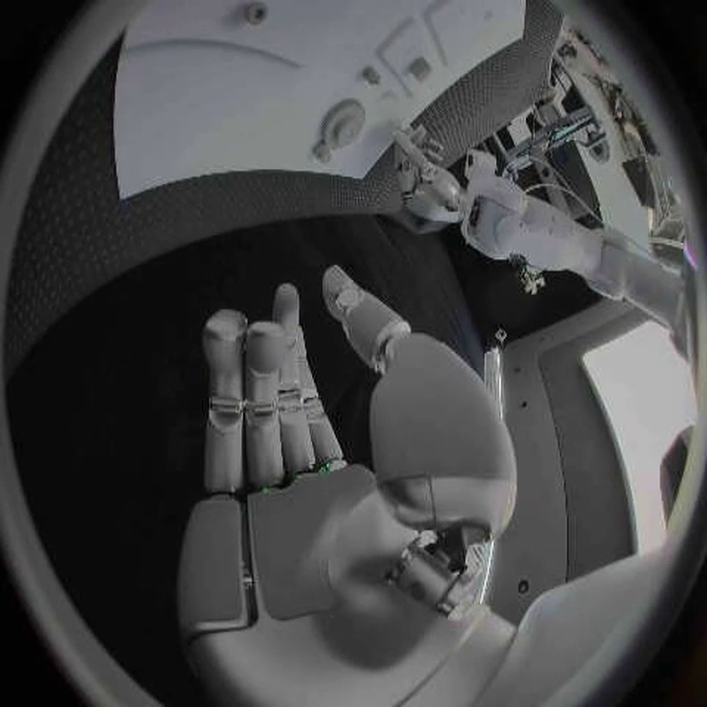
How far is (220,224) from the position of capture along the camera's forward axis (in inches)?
8.45

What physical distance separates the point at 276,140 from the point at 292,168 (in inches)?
2.32

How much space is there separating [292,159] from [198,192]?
0.121 meters

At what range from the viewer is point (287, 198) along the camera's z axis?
275 millimetres

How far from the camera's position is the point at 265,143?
0.159 meters

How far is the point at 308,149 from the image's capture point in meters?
0.205

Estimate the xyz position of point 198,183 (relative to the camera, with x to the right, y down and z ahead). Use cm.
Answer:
(-15.5, -14.1, 14.3)

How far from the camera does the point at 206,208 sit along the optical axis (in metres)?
0.179

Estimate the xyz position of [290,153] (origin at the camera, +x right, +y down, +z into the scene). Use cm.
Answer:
(-7.1, -19.9, 19.5)

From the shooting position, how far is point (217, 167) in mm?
144

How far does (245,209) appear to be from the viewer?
0.230 meters

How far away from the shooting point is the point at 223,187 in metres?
0.172

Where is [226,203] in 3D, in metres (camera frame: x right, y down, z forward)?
(-0.152, -0.150, 0.196)

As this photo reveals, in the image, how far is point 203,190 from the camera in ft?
0.511
